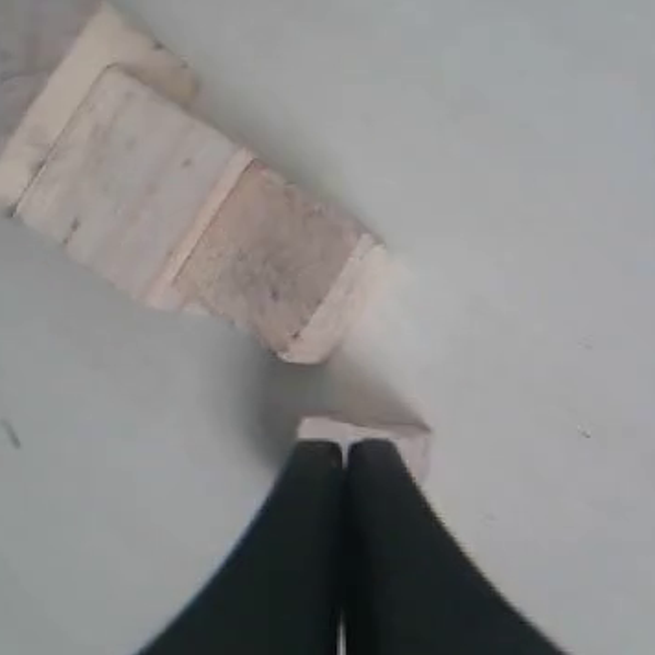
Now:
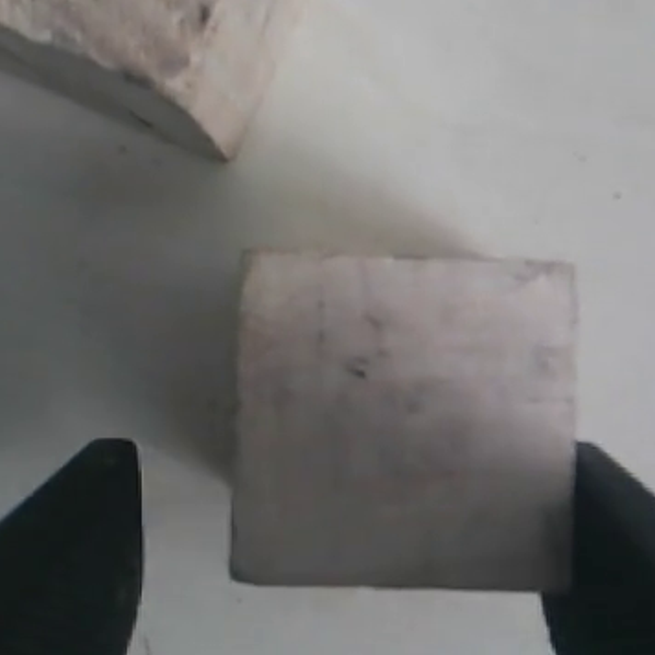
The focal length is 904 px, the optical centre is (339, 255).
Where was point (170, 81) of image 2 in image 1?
[282, 355]
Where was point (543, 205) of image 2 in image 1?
[459, 408]
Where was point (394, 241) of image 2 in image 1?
[390, 411]
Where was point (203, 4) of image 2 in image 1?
[296, 332]
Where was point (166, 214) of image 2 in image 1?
[297, 379]
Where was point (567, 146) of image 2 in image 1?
[475, 383]
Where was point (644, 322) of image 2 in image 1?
[495, 472]
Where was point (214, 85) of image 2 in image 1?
[303, 350]
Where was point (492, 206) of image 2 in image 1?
[436, 404]
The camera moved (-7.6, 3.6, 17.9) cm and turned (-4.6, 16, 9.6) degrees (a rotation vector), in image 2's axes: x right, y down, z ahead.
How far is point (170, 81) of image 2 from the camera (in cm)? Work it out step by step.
Same point in image 1: (282, 355)
Lens distortion: small
Without the rotation = (282, 355) rotated by (4.6, -16, -9.6) degrees = (32, 316)
Disparity in y = 316 - 81 = 235 px
Pixels from centre = 316 - 255 = 61 px
Depth = (focal length * move down - pixels from centre * move ahead) / disparity = (904 * 3.6 - 61 * 17.9) / 235 = (3254.4 - 1091.9) / 235 = 2162.5 / 235 = 9.2 cm
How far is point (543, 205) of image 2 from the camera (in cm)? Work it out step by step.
Same point in image 1: (459, 408)
Lens distortion: small
Without the rotation = (459, 408) rotated by (4.6, -16, -9.6) degrees = (224, 333)
Disparity in x = 224 - 543 = -319 px
Pixels from centre = 224 - 339 = -115 px
Depth = (focal length * move right - pixels from centre * move ahead) / disparity = (904 * (-7.6) - (-115) * 17.9) / (-319) = (-6870.4 - (-2058.5)) / (-319) = -4811.9 / (-319) = 15.1 cm
